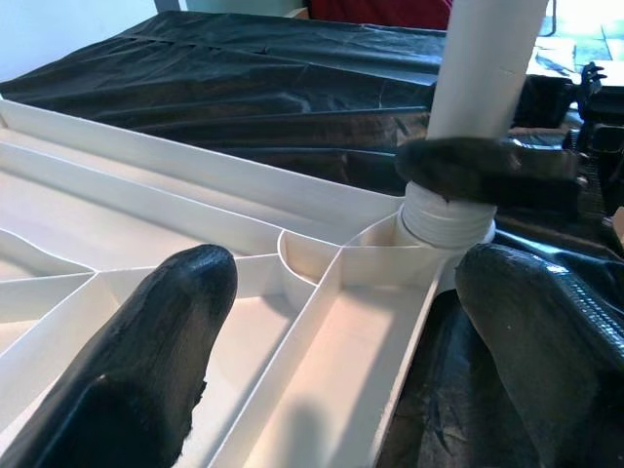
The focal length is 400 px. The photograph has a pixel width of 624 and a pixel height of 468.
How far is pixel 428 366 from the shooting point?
0.614 feet

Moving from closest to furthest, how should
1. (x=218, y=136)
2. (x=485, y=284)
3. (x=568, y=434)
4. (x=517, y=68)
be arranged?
(x=568, y=434), (x=485, y=284), (x=517, y=68), (x=218, y=136)

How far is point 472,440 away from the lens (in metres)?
0.160

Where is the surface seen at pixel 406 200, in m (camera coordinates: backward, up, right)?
(-0.193, 0.018, 0.044)

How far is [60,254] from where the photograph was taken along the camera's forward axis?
9.77 inches

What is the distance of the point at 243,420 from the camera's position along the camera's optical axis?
0.488 feet

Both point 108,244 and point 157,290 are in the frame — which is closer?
point 157,290

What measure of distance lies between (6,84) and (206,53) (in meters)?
0.246

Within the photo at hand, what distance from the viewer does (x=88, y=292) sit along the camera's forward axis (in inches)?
7.58

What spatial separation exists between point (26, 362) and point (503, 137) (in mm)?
219

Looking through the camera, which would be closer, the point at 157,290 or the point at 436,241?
the point at 157,290

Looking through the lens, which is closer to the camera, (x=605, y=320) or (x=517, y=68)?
(x=605, y=320)

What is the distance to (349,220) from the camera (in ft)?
0.801

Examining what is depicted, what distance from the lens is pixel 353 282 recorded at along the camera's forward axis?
8.27 inches

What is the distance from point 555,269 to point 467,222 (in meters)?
0.102

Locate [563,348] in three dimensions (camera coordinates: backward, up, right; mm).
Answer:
(-65, -18, 41)

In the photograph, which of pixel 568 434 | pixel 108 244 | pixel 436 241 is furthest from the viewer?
pixel 108 244

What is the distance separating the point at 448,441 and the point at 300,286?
9.3cm

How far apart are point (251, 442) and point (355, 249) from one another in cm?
9.6

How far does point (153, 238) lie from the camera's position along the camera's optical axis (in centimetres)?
25.5

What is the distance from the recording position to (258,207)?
27.3cm

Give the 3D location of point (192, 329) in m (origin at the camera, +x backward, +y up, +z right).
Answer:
(-0.075, -0.017, -0.023)

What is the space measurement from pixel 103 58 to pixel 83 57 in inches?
1.37
